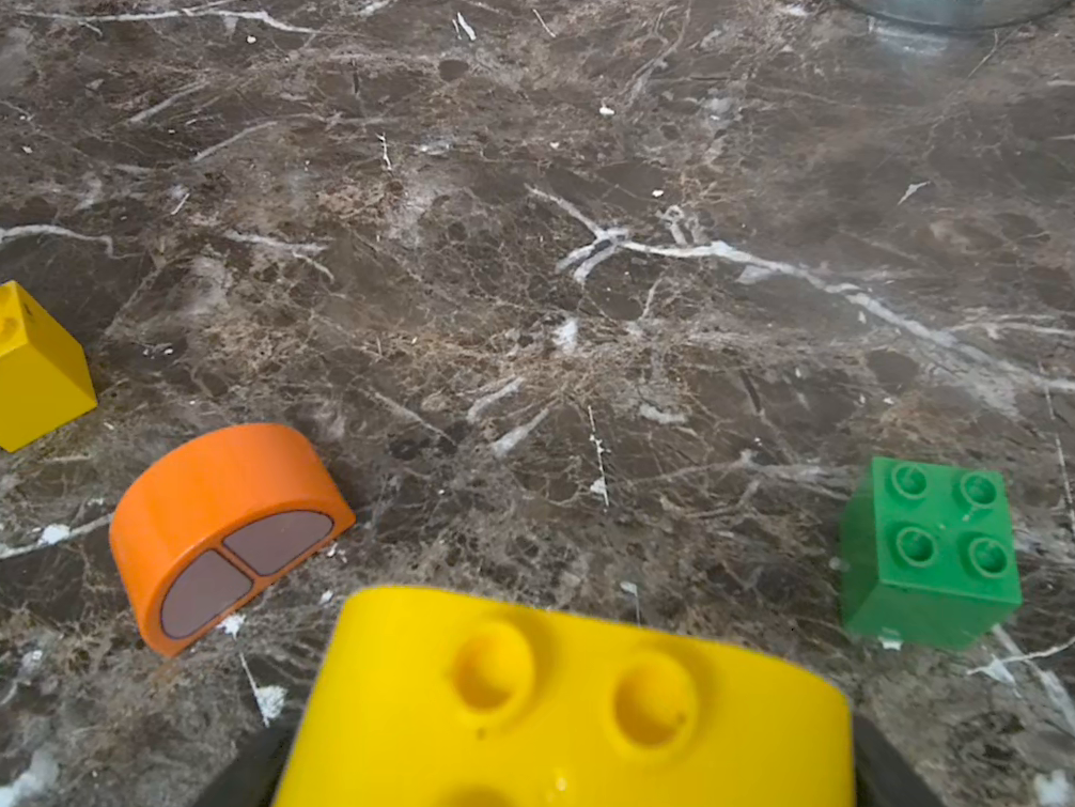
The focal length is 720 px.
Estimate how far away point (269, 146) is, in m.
0.340
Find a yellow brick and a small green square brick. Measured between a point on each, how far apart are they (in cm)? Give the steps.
Yellow brick: pixel (8, 372), depth ≈ 23.6 cm
Small green square brick: pixel (927, 546), depth ≈ 17.1 cm
Gap across the image ≈ 27.2 cm
Depth gap = 23.6 - 17.1 = 6.5 cm
Straight-line distance = sqrt(gap across the image^2 + depth gap^2) = sqrt(27.2^2 + 6.5^2) = 28.0 cm
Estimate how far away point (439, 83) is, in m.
0.355
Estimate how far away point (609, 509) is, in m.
0.227
